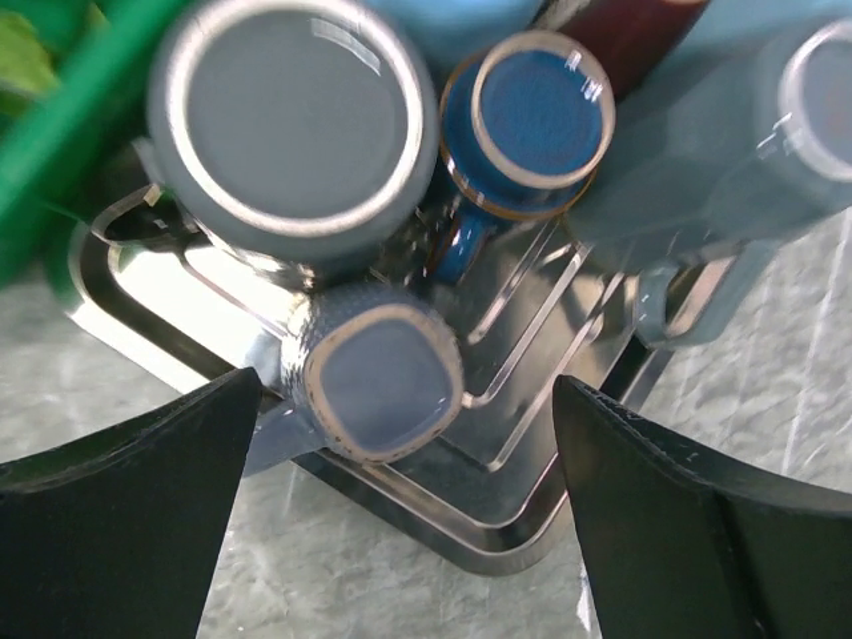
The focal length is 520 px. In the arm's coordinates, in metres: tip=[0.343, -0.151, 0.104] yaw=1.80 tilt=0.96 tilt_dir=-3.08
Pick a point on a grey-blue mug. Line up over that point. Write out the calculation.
Grey-blue mug: at (370, 389)
Going straight down, the gripper lands at: (402, 384)
Error right in the picture ≈ -0.010 m
Error up in the picture ≈ -0.002 m
Picture right, in the arm's axes = (cos(yaw), sin(yaw)) = (cos(1.80), sin(1.80)) = (-0.227, 0.974)
Picture up, in the arm's axes = (-sin(yaw), cos(yaw)) = (-0.974, -0.227)
Move = error right * picture right + error up * picture up = -0.010 * (-0.227, 0.974) + (-0.002) * (-0.974, -0.227) = (0.004, -0.009) m
New position = tip + move = (0.343, -0.151) + (0.004, -0.009) = (0.347, -0.160) m
Distance to move = sqrt(0.004^2 + (-0.009)^2) = 0.010 m
Lined up before moving (within 0.02 m)? 0.010 < 0.02, so yes
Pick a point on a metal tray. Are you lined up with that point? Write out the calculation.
Metal tray: at (534, 316)
Going straight down, the gripper lands at: (402, 384)
Error right in the picture ≈ 0.081 m
Error up in the picture ≈ 0.027 m
Picture right, in the arm's axes = (cos(yaw), sin(yaw)) = (cos(1.80), sin(1.80)) = (-0.227, 0.974)
Picture up, in the arm's axes = (-sin(yaw), cos(yaw)) = (-0.974, -0.227)
Move = error right * picture right + error up * picture up = 0.081 * (-0.227, 0.974) + 0.027 * (-0.974, -0.227) = (-0.045, 0.073) m
New position = tip + move = (0.343, -0.151) + (-0.045, 0.073) = (0.298, -0.078) m
Distance to move = sqrt((-0.045)^2 + 0.073^2) = 0.086 m
Lined up (within 0.02 m)? 0.086 >= 0.02, so no
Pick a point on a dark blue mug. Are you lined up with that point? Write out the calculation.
Dark blue mug: at (527, 109)
Going straight down, the gripper lands at: (402, 384)
Error right in the picture ≈ 0.040 m
Error up in the picture ≈ 0.088 m
Picture right, in the arm's axes = (cos(yaw), sin(yaw)) = (cos(1.80), sin(1.80)) = (-0.227, 0.974)
Picture up, in the arm's axes = (-sin(yaw), cos(yaw)) = (-0.974, -0.227)
Move = error right * picture right + error up * picture up = 0.040 * (-0.227, 0.974) + 0.088 * (-0.974, -0.227) = (-0.095, 0.019) m
New position = tip + move = (0.343, -0.151) + (-0.095, 0.019) = (0.248, -0.132) m
Distance to move = sqrt((-0.095)^2 + 0.019^2) = 0.097 m
Lined up (within 0.02 m)? 0.097 >= 0.02, so no
